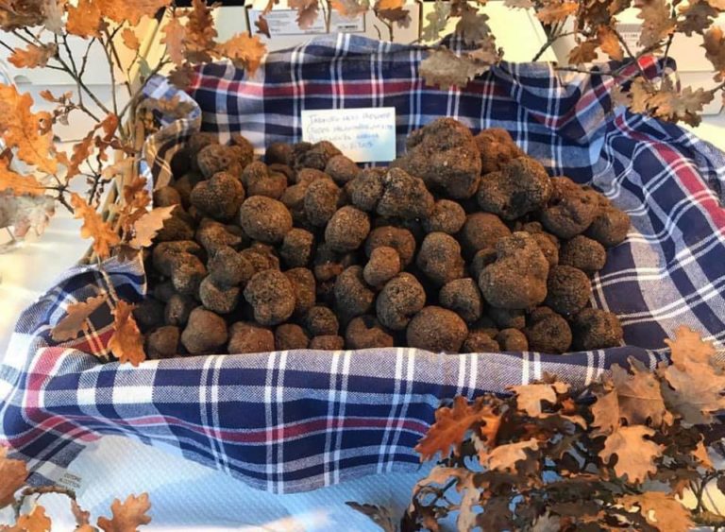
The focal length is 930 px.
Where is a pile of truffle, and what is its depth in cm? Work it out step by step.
Position in the image: (376, 250)
Edge pixels: (145, 258), (625, 235)
Span in pixels = sqrt((625 - 145)**2 + (258 - 235)**2) = 481 px
Actual span ~ 44.2 cm
Distance = focal length * actual span / span in pixels = 930 * 44.2 / 481 = 85.5 cm
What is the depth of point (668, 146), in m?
0.91
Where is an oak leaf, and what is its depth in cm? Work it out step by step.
Position in the image: (94, 227)
Edge pixels: (72, 194), (109, 255)
Span in pixels = sqrt((109 - 72)**2 + (255 - 194)**2) = 71 px
Actual span ~ 5.8 cm
Distance = focal length * actual span / span in pixels = 930 * 5.8 / 71 = 76.0 cm
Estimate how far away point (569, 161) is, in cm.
100.7
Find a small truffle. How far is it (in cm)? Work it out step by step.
Position in the image: (436, 330)
Edge pixels: (406, 329), (467, 333)
Span in pixels = sqrt((467 - 406)**2 + (333 - 329)**2) = 61 px
Actual span ~ 5.3 cm
Distance = focal length * actual span / span in pixels = 930 * 5.3 / 61 = 80.8 cm
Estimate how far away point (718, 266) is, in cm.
83.4
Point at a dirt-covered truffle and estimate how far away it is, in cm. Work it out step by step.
Position in the image: (444, 158)
Edge pixels: (411, 133), (478, 184)
Span in pixels = sqrt((478 - 411)**2 + (184 - 133)**2) = 84 px
Actual span ~ 7.8 cm
Distance = focal length * actual span / span in pixels = 930 * 7.8 / 84 = 86.4 cm
